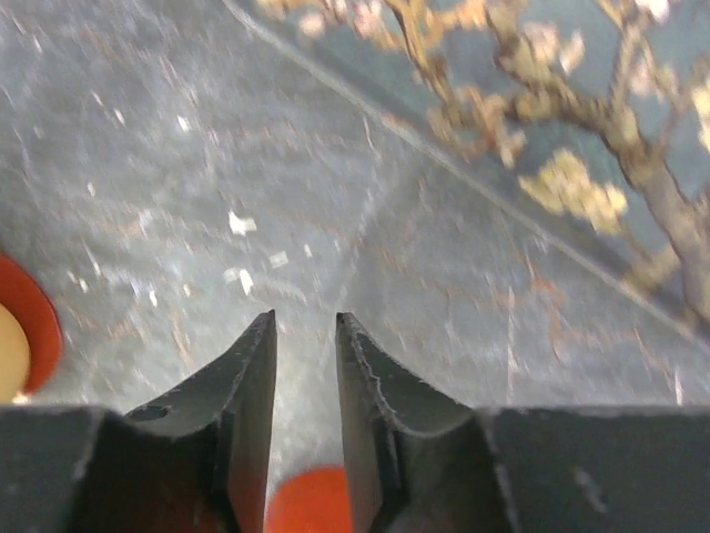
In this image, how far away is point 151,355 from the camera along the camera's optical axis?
0.212 m

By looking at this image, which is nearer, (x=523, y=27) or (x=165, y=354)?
(x=523, y=27)

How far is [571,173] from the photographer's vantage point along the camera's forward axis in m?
0.201

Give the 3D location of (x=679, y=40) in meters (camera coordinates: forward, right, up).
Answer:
(0.190, 0.120, 0.084)

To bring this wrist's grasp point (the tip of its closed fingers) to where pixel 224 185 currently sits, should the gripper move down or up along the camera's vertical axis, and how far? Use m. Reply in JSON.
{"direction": "up", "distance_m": 0.051}

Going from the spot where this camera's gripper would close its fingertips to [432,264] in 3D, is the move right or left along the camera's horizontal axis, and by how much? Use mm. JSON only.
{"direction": "right", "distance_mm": 48}

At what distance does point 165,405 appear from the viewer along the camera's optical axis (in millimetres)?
75

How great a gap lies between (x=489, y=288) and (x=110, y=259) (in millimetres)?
166

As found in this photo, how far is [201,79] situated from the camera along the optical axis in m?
0.185

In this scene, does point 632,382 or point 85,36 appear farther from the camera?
point 632,382

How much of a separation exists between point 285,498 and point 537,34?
229 millimetres

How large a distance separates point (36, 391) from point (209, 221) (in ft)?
0.390

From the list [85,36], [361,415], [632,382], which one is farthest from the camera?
[632,382]

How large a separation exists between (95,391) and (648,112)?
0.264 m

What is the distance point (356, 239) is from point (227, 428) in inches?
5.52

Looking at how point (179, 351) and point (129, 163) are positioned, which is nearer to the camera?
point (129, 163)

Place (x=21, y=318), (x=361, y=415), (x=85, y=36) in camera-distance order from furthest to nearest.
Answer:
1. (x=21, y=318)
2. (x=85, y=36)
3. (x=361, y=415)

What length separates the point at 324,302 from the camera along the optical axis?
8.35 inches

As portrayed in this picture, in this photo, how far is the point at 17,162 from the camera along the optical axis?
0.613 ft

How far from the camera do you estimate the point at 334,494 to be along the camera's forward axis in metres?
0.226

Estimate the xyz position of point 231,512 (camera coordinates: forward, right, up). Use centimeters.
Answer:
(7.5, -2.0, -4.0)

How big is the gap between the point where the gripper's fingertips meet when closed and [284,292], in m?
0.063

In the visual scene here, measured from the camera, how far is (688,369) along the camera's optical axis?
0.765ft

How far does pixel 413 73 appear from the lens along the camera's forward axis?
0.615ft

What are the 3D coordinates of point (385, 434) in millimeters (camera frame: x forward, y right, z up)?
(66, 4, -23)

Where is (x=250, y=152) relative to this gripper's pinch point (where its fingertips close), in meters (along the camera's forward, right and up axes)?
(0.045, -0.028, 0.064)

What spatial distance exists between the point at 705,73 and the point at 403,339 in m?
0.155
